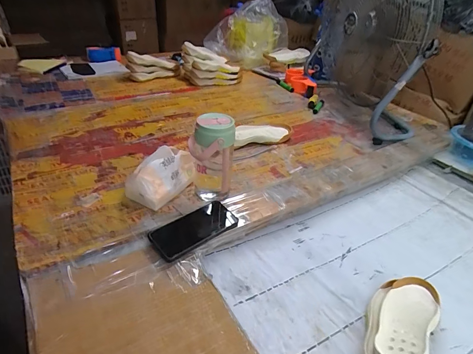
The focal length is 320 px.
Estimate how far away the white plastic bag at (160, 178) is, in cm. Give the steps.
Edge pixels: (134, 201), (188, 152)
Real size parallel to the image plane ≈ 16.2 cm
Size in pixels = √((188 - 134)² + (201 - 152)²) = 73 px
Distance from the camera = focal length × real size / size in pixels = 320 × 16.2 / 73 = 71.0 cm
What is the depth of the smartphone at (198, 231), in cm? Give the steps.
Edge pixels: (154, 250), (231, 212)
Real size parallel to the image plane ≈ 16.8 cm
Size in pixels = √((231 - 154)² + (250 - 212)²) = 86 px
Distance from the camera = focal length × real size / size in pixels = 320 × 16.8 / 86 = 62.5 cm
